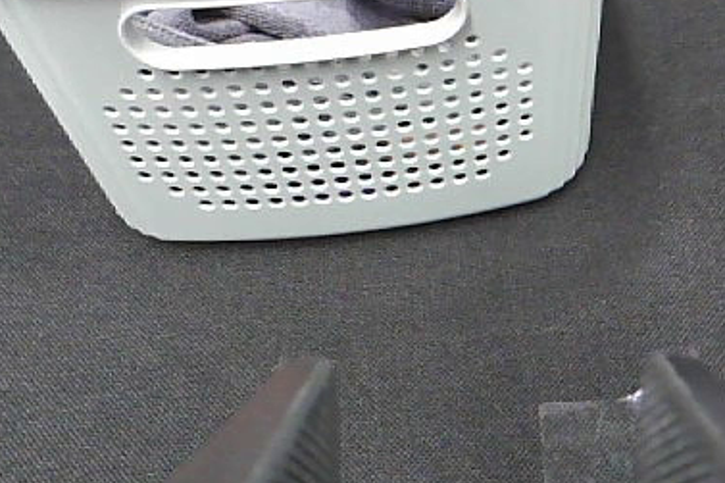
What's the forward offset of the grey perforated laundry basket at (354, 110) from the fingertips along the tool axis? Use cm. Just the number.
26.0
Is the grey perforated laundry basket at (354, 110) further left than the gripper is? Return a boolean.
true
